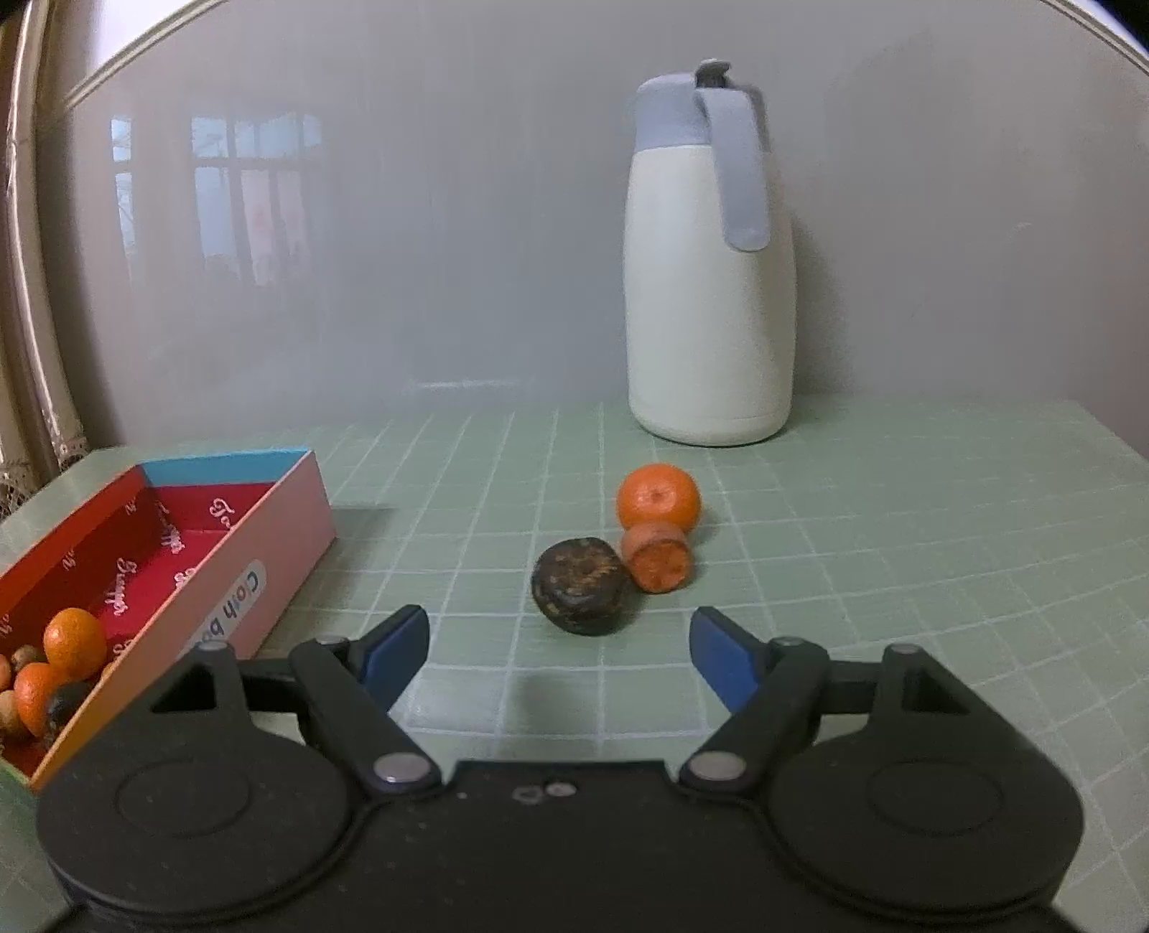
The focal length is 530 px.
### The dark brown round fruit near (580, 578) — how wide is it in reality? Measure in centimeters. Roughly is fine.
about 4 cm

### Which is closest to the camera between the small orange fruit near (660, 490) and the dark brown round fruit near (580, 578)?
the dark brown round fruit

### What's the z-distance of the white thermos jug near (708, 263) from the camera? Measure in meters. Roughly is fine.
about 0.30 m

